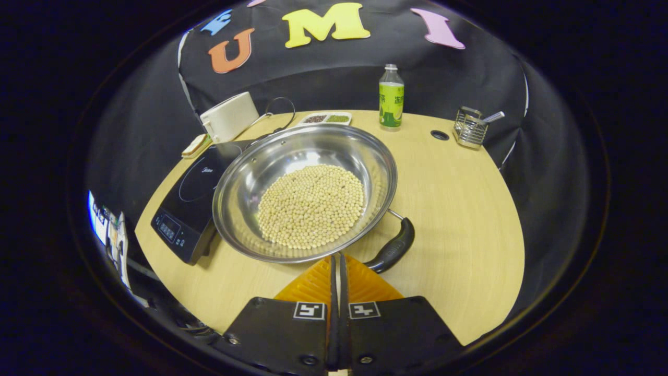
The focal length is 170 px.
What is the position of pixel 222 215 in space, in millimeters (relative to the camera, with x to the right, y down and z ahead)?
(-159, 38, 195)

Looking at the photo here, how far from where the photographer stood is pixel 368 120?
0.463 meters

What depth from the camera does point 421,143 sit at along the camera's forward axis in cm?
35.9

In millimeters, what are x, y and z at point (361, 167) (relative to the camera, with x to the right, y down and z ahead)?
(42, -44, 265)

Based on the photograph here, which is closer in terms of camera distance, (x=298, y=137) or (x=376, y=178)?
(x=376, y=178)

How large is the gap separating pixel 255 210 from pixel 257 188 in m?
0.049

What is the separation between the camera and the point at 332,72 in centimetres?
51.0

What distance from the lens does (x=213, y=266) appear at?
212 mm

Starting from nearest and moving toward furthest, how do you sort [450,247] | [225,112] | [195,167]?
[450,247] < [195,167] < [225,112]

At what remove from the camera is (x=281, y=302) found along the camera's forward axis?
0.067 meters

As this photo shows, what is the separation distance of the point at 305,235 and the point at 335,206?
65 mm

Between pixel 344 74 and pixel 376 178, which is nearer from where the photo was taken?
pixel 376 178

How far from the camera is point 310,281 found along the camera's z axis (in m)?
0.101

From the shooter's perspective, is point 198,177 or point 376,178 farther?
point 198,177

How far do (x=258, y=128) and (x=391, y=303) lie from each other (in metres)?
0.662

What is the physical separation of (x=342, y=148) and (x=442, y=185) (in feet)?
0.660

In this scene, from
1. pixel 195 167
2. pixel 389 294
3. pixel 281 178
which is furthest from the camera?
pixel 195 167

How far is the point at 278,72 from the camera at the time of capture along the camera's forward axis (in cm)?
52.2

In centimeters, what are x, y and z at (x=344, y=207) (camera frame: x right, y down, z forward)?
(1.3, 2.5, 24.2)

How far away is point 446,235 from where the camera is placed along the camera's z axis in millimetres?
204

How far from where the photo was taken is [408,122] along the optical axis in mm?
437

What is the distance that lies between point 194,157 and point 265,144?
0.496 metres

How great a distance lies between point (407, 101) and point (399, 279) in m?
0.681
